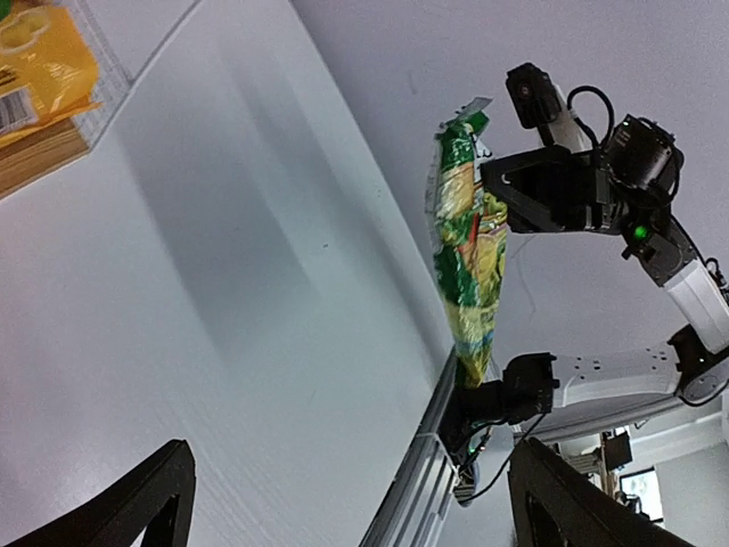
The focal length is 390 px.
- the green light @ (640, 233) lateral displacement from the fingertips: 26.7 centimeters right
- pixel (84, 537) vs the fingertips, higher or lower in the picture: lower
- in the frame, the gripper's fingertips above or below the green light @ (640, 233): below
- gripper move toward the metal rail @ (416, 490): 7.2 centimeters right / 31.1 centimeters down / 18.3 centimeters forward
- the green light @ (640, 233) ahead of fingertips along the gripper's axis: 21.7 centimeters
